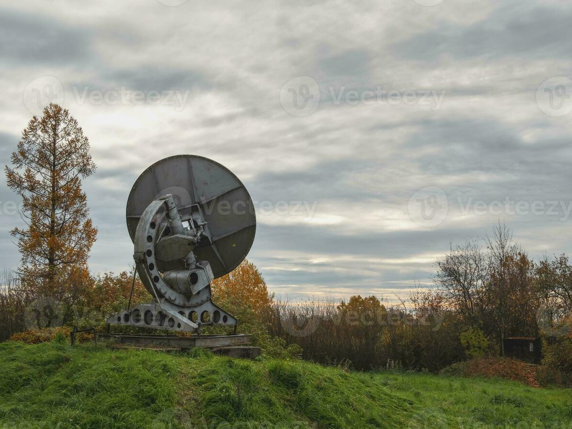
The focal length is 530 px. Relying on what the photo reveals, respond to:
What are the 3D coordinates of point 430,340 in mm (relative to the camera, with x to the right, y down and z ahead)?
(6297, 5510, 22993)

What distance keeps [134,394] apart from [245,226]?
5671mm

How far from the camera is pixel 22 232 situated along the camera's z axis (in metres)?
25.7

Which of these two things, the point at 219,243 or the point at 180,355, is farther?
the point at 219,243

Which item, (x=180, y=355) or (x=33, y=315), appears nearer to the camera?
(x=180, y=355)

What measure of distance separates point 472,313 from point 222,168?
1707cm

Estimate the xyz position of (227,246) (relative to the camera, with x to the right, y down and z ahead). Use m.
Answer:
(-1.45, 0.78, 13.08)

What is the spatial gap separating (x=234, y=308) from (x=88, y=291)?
531 cm

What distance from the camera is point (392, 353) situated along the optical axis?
75.0 feet

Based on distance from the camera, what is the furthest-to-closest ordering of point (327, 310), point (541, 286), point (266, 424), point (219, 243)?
point (541, 286) > point (327, 310) > point (219, 243) > point (266, 424)

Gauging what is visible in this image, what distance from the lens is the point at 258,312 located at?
19.9 m

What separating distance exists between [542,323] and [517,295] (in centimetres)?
240

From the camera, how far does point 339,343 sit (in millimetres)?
21261

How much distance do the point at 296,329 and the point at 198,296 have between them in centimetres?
978

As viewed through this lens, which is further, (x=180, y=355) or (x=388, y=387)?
(x=388, y=387)

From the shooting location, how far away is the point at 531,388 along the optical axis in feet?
58.1

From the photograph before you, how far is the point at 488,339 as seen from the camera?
2426 cm

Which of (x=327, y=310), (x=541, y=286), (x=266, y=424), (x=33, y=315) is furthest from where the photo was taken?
(x=541, y=286)

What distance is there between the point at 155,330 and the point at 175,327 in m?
4.28

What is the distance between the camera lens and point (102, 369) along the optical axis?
9019 mm

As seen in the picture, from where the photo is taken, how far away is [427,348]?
23005mm

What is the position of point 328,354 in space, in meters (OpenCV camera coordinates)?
(1.69, 5.58, 21.00)

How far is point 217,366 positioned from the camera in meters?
9.37
